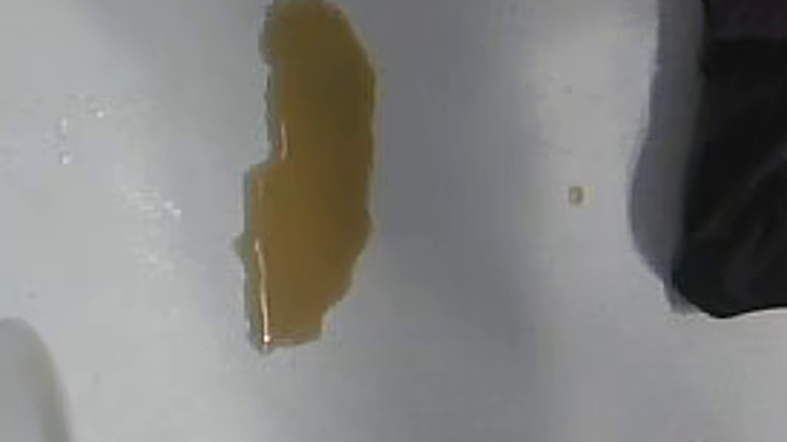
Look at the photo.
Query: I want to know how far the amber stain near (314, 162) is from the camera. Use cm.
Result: 31.4
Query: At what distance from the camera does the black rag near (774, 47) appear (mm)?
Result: 336
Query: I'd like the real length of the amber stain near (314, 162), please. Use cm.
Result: 7.3
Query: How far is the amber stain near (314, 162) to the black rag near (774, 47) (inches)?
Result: 4.4
